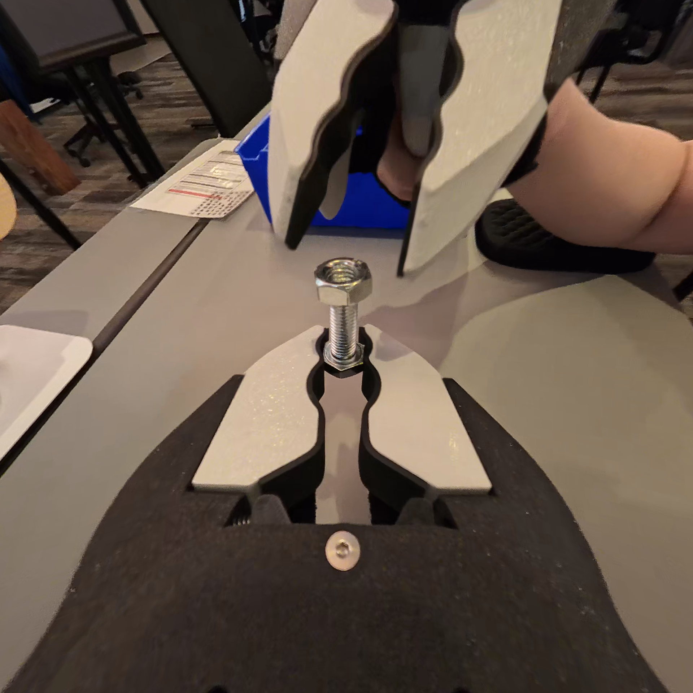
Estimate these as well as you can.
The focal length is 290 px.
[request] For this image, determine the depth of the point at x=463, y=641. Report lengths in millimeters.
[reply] 40
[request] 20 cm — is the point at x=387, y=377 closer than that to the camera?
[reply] yes
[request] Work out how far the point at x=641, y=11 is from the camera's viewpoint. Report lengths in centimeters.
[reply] 138
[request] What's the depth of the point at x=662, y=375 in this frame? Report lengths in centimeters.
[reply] 25
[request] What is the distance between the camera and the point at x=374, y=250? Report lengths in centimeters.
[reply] 38
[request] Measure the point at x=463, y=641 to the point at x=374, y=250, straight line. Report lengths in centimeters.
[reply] 38
